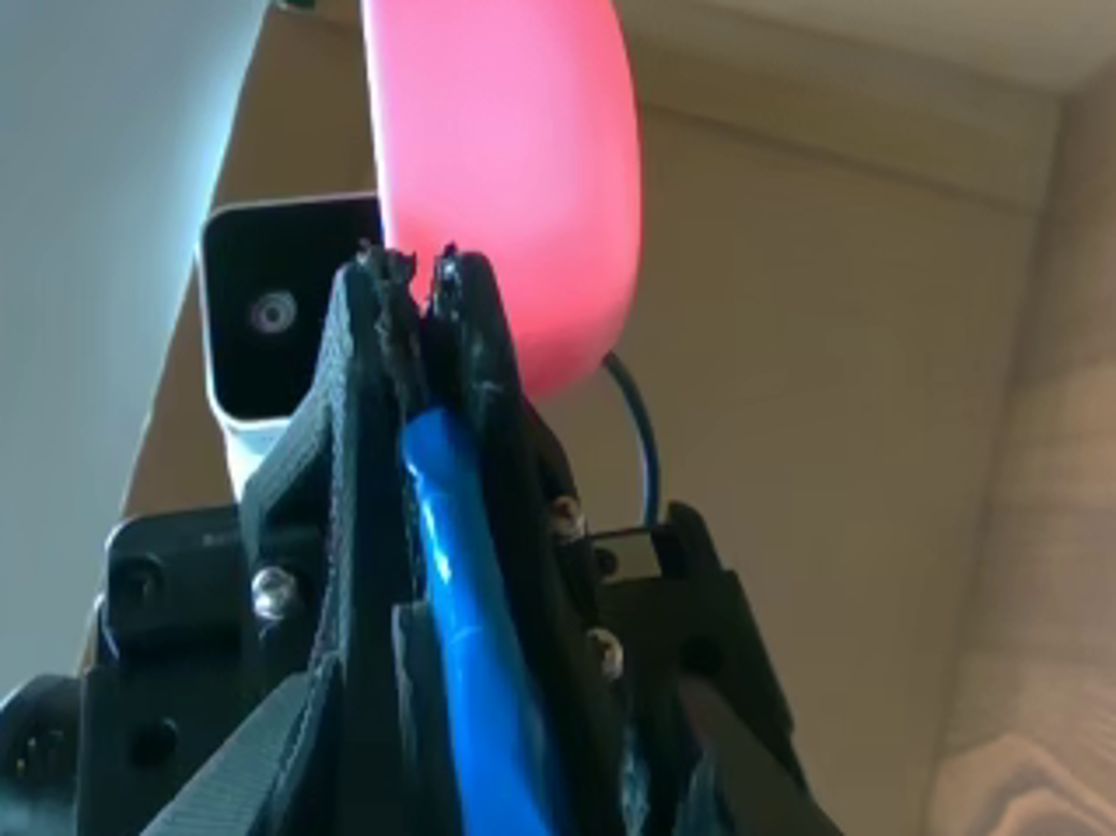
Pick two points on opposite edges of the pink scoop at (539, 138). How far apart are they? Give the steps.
True size ≈ 3.5 cm
Endpoints: (374, 153), (636, 130)
Size in the image = √((636 − 374)² + (153 − 130)²) = 263 px
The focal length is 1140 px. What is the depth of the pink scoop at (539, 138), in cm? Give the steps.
Depth = focal length × true size / size in the image = 1140 × 3.5 / 263 = 15.2 cm
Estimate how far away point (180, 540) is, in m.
0.18
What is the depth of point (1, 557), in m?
2.47
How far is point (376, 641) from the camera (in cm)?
9.6
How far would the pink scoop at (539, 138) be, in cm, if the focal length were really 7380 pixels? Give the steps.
Depth = focal length × true size / size in the image = 7380 × 3.5 / 263 = 98.2 cm
